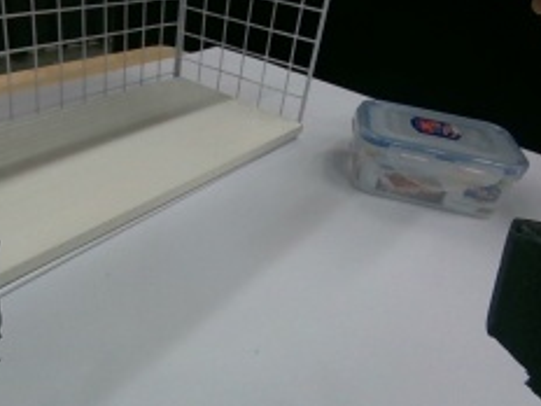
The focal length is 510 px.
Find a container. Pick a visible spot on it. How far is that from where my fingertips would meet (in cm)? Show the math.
Where the fingertips would meet: at (239, 250), depth ~ 11.4 cm
Container: at (439, 155), depth ~ 37.2 cm
Forward = object depth - fingertip depth = 37.2 - 11.4 = 25.8 cm
Right of the fingertips ~ 17.0 cm
Down from the fingertips ~ -5.3 cm
Straight-line distance = sqrt(forward**2 + right**2 + down**2) = sqrt(25.8**2 + 17.0**2 + (-5.3)**2) = 31.3 cm
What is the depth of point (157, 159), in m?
0.385
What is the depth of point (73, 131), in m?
0.408
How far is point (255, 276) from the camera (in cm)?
30.3
